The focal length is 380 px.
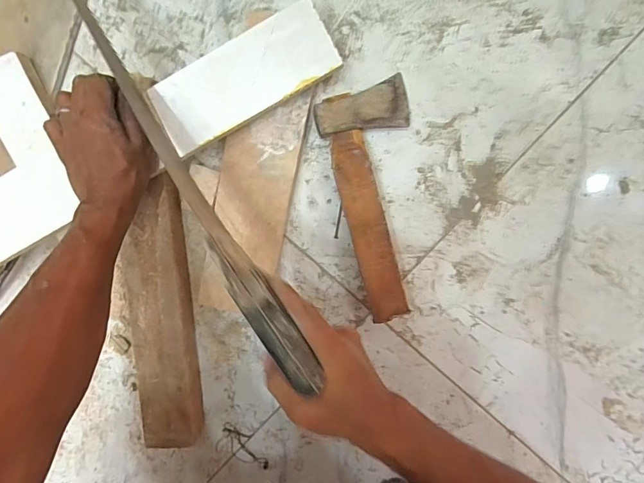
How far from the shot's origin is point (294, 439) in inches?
19.29

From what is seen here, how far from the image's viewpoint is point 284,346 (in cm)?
27.9

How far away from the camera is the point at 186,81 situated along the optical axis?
1.214 feet

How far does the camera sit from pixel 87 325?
295 millimetres

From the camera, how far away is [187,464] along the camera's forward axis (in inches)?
19.82

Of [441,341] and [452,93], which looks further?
[441,341]

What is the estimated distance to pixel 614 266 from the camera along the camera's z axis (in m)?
0.430

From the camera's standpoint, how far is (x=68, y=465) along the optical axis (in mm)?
512

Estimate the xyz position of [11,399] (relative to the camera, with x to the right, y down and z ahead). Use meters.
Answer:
(-0.196, 0.100, 0.240)

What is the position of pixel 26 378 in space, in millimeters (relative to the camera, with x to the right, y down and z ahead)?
(-194, 90, 249)

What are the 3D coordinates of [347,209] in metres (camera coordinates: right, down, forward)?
(0.028, -0.035, 0.415)

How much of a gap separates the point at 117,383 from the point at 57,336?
0.846 ft

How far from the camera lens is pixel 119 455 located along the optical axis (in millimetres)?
505

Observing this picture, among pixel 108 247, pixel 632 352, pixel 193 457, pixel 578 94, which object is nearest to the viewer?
pixel 108 247

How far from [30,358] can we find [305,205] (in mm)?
282

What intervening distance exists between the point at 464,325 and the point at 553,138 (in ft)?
0.750

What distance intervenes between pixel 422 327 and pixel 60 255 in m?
0.372

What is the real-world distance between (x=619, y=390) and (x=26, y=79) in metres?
0.753

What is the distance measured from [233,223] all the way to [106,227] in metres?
0.129

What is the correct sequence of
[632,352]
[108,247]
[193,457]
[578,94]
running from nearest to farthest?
[108,247]
[578,94]
[632,352]
[193,457]

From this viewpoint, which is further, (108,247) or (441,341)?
(441,341)

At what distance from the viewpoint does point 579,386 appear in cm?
45.3
